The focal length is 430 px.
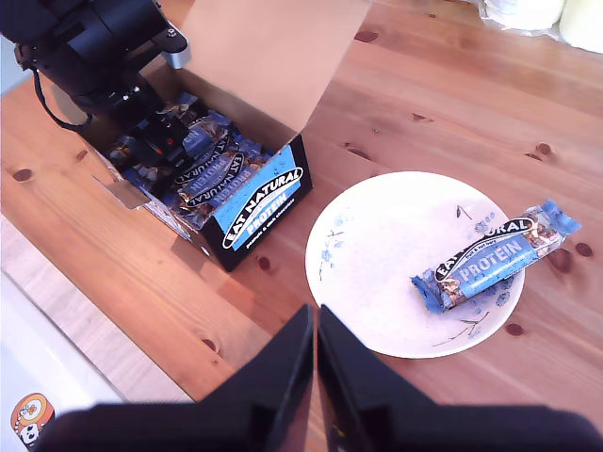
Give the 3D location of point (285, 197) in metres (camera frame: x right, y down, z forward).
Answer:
(-0.023, -0.033, 0.453)

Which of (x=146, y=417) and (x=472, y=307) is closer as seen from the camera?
(x=146, y=417)

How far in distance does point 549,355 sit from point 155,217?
42.6cm

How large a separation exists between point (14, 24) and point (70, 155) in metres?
0.331

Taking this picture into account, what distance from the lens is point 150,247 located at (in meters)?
0.490

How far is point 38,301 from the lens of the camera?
47.3 centimetres

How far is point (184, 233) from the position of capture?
17.42 inches

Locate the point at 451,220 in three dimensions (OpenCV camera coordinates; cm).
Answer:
(14.5, -0.8, 43.0)

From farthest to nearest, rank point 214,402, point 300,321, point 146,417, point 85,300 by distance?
point 85,300, point 300,321, point 214,402, point 146,417

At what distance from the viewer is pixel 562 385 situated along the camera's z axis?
34.5 cm

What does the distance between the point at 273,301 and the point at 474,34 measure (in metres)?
0.475

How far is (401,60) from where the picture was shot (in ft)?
1.965

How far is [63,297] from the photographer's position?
47.1 cm

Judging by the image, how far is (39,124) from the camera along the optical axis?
65.5cm

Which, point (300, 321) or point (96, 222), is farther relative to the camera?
point (96, 222)

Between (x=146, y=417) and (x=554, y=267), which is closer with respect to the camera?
(x=146, y=417)

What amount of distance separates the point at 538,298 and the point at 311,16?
0.348 meters

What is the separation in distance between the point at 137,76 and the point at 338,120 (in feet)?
0.850

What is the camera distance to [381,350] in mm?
351

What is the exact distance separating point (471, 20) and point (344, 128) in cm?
27.1

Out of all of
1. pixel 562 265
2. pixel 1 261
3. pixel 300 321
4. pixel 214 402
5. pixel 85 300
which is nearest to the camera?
pixel 214 402

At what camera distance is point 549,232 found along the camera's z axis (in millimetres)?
350

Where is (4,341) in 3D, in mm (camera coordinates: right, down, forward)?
(-308, 115, 432)
